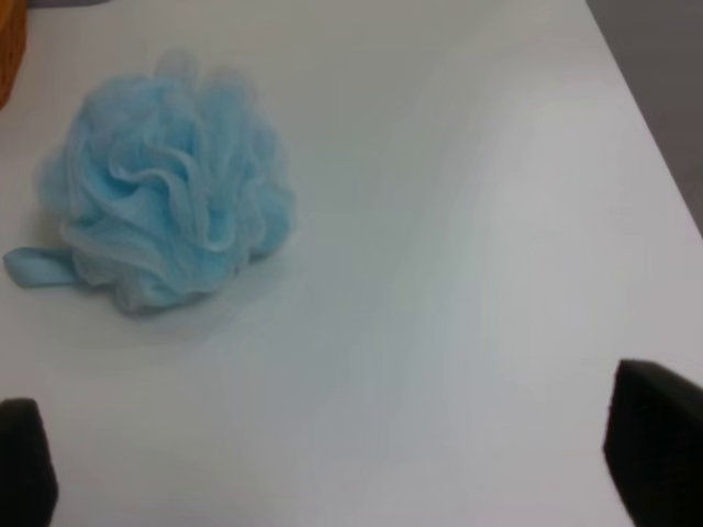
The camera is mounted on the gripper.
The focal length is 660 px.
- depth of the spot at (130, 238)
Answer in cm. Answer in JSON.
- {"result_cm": 28.4}
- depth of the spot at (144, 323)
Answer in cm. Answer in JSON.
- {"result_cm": 32.8}
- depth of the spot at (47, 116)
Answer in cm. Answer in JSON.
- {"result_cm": 41.6}
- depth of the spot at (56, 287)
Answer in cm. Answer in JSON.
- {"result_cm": 33.9}
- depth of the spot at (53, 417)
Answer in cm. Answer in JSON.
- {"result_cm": 29.5}
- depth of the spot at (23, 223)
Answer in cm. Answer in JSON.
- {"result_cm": 35.9}
